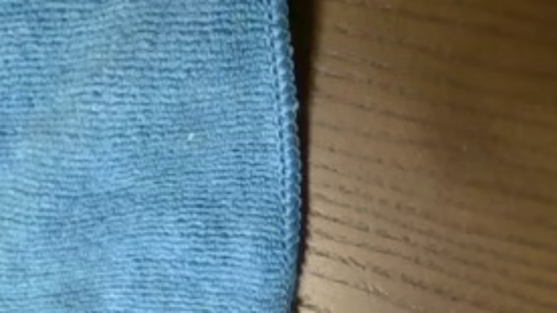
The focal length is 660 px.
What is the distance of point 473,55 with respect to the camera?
0.137 metres

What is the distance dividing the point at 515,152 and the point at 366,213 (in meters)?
0.036

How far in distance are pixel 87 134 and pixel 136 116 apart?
1.5 cm

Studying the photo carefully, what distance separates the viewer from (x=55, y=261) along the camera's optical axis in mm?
175

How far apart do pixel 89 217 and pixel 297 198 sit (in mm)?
54

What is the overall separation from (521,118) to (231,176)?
0.067 metres

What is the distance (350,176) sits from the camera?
151 mm

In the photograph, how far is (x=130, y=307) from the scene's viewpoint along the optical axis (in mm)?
173

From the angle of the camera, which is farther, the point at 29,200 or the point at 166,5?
the point at 29,200

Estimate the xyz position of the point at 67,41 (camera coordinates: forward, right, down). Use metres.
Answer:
(0.161, -0.049, -0.027)

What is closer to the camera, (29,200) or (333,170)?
(333,170)

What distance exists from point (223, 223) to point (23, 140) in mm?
56

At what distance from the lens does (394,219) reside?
150 millimetres

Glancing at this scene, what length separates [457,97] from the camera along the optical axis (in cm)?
14.0

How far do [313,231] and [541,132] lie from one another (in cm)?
5.7

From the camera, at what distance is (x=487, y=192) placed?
14.3 cm

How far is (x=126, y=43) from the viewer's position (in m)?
0.155

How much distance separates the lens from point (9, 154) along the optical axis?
0.571 ft

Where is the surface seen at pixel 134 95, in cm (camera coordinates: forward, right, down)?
(15.6, -3.3, -1.4)

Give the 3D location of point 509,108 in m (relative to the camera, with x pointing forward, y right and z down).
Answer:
(0.137, 0.049, -0.010)

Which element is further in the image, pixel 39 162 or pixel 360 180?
pixel 39 162
